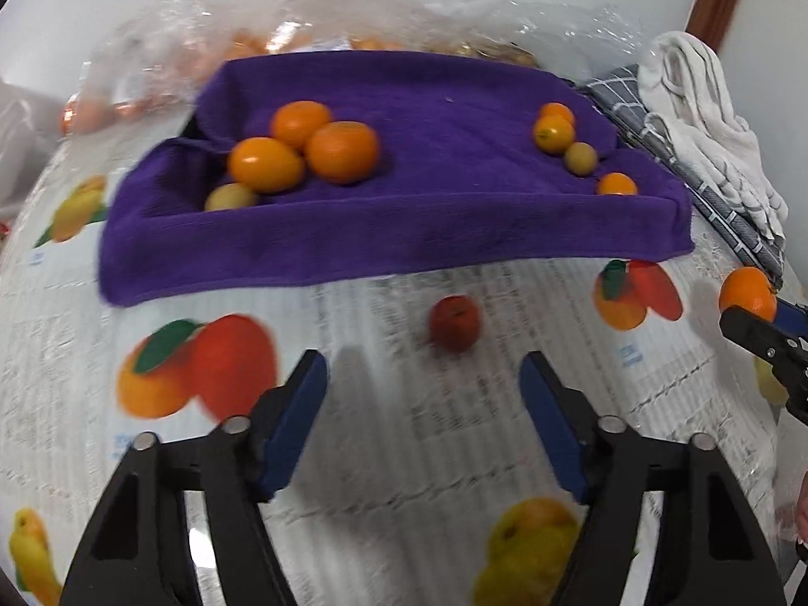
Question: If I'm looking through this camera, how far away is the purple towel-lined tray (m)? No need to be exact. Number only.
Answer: 0.15

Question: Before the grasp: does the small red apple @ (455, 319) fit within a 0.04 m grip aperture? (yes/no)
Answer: yes

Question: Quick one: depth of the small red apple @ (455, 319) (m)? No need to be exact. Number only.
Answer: 0.14

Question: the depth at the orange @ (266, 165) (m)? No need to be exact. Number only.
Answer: 0.16

